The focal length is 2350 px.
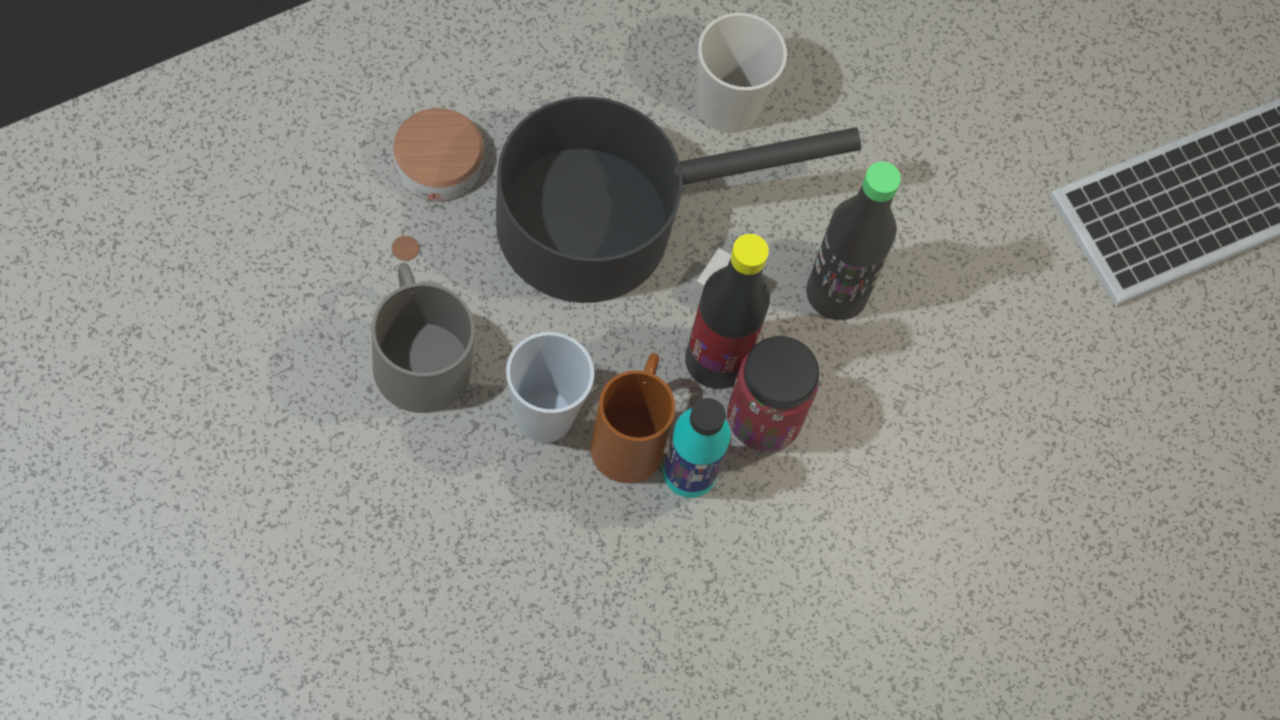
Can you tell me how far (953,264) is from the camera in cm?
224.6

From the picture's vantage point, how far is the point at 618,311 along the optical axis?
2192mm

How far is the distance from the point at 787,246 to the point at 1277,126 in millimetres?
513

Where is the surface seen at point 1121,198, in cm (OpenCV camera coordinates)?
(46.7, -15.7, 227.3)

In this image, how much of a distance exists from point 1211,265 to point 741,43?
1.649 feet

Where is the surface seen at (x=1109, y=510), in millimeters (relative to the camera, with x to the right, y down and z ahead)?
(432, 139, 2159)

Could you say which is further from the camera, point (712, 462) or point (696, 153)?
point (696, 153)

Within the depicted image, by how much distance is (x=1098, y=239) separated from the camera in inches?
88.81

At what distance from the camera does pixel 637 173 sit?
224.8cm

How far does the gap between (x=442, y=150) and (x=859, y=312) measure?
0.421m

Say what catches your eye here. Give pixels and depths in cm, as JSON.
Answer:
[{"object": "can", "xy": [438, 154], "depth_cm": 220.1}, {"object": "mug", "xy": [636, 417], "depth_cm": 214.5}]

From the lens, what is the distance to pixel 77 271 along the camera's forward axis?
215.7cm

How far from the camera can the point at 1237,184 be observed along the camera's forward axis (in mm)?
2292

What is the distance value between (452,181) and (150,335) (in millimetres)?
312

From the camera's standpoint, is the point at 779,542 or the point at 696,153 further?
the point at 696,153

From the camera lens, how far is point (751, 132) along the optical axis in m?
2.283

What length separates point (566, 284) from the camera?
2157 mm
